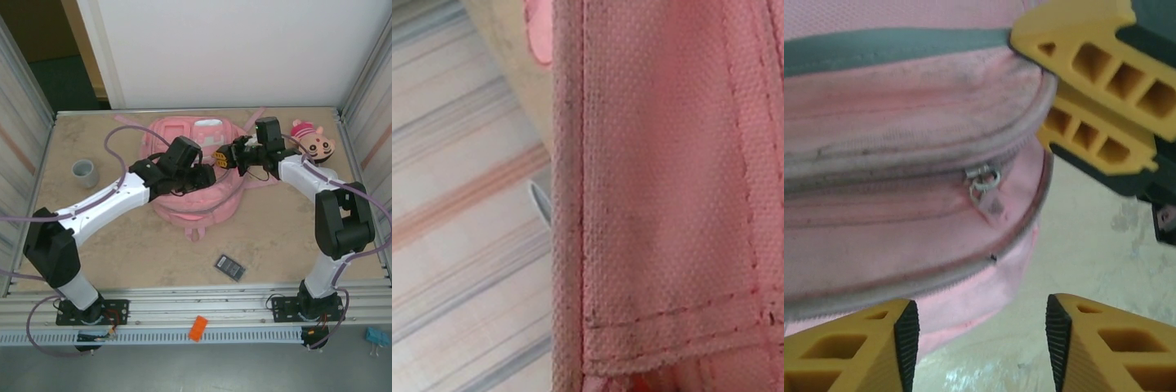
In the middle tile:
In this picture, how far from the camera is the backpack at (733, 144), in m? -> It's roughly 0.093 metres from the lens.
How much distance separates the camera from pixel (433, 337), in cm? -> 71.5 centimetres, roughly.
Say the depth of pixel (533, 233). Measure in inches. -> Roughly 29.8 inches.
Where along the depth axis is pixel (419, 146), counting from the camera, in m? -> Estimated at 0.738 metres.
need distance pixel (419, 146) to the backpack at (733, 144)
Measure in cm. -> Straight line: 69.3 centimetres.
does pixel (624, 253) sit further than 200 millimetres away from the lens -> no
